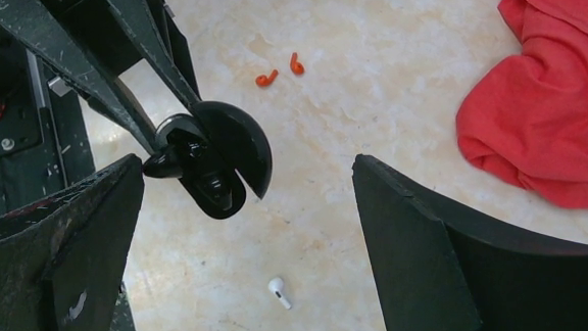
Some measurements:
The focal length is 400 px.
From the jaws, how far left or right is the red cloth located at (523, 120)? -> Right by 0.292 m.
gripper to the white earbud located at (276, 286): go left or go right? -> Right.
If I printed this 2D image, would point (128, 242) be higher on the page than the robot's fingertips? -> No.
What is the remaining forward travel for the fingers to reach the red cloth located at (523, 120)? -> 0.189 m.
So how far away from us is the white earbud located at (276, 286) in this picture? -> 0.416 m.
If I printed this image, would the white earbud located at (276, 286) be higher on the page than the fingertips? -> No.
